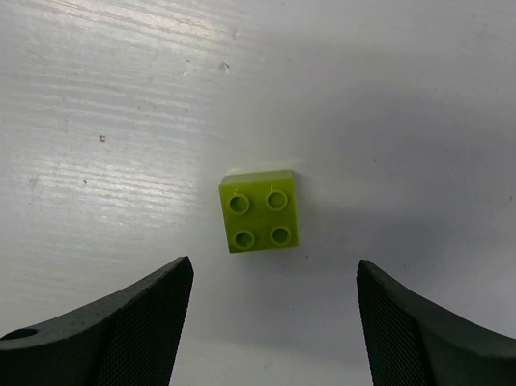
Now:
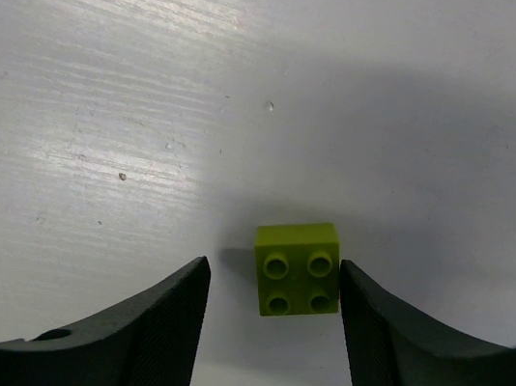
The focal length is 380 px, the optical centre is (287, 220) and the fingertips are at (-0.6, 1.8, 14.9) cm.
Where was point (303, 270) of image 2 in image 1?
[262, 205]
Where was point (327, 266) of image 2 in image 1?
[282, 200]
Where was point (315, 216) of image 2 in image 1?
[275, 163]
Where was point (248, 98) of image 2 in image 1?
[205, 61]
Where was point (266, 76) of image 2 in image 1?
[218, 40]
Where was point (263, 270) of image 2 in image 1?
[228, 207]
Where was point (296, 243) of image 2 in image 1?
[254, 182]
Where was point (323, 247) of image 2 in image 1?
[278, 184]
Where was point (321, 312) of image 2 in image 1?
[282, 243]
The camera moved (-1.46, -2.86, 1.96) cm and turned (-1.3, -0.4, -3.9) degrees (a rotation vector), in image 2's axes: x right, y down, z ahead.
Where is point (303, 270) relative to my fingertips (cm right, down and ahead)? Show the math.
Match in image 1: (262, 205)
Lens distortion: small
Corrected for the turn = (262, 205) rotated by (1.3, 0.4, 3.9) degrees = (266, 195)
Shift in y = 195 - 270 = -75 px
Pixels from centre = 195 - 220 = -25 px
Depth = (focal length * move down - pixels from centre * move ahead) / shift = (380 * (-2.86) - (-25) * 1.96) / (-75) = (-1086.8 - (-49)) / (-75) = -1037.8 / (-75) = 13.8 cm
Right of the camera = (x - centre x) * depth / focal length = (303 - 287) * 13.8 / 380 = 0.6 cm
Down from the camera = (y - centre y) * depth / focal length = (270 - 220) * 13.8 / 380 = 1.8 cm
From the fingertips = (right, down, depth) - fingertips = (0.6, 1.8, 13.8) - (-0.6, 1.8, 14.9) = (1.2, 0.0, -1.1) cm
Between the fingers? yes
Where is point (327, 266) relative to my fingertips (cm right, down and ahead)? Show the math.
Match in image 1: (282, 200)
Lens distortion: small
Corrected for the turn = (282, 200) rotated by (1.3, 0.4, 3.9) degrees = (286, 191)
Shift in y = 191 - 266 = -75 px
Pixels from centre = 191 - 220 = -29 px
Depth = (focal length * move down - pixels from centre * move ahead) / shift = (380 * (-2.86) - (-29) * 1.96) / (-75) = (-1086.8 - (-56.84)) / (-75) = -1029.96 / (-75) = 13.7 cm
Right of the camera = (x - centre x) * depth / focal length = (327 - 287) * 13.7 / 380 = 1.4 cm
Down from the camera = (y - centre y) * depth / focal length = (266 - 220) * 13.7 / 380 = 1.7 cm
From the fingertips = (right, down, depth) - fingertips = (1.4, 1.7, 13.7) - (-0.6, 1.8, 14.9) = (2.0, -0.1, -1.2) cm
Between the fingers? maybe
